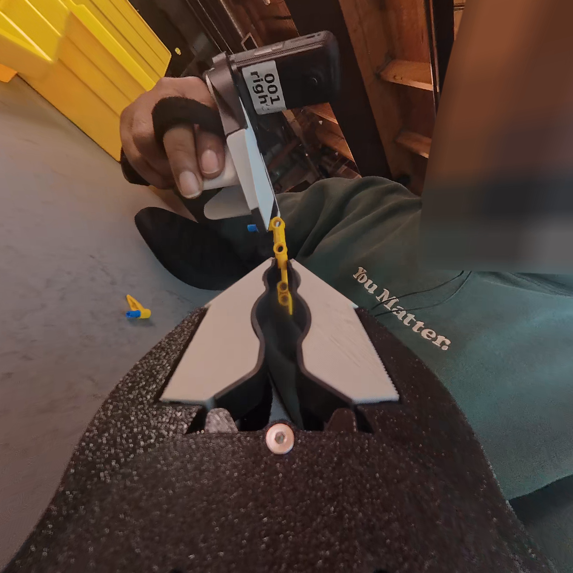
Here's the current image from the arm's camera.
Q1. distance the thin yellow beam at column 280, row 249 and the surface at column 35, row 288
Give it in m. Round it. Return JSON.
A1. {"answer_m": 0.15}

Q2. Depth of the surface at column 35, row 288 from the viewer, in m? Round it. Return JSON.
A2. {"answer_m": 0.14}

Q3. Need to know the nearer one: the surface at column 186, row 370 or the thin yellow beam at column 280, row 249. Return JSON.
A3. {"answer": "surface at column 186, row 370"}

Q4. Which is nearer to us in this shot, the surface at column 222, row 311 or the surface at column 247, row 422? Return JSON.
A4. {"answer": "surface at column 222, row 311"}

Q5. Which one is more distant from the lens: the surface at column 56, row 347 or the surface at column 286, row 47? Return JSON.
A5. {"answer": "surface at column 286, row 47"}

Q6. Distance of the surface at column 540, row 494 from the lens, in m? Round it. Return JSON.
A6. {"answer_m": 0.18}

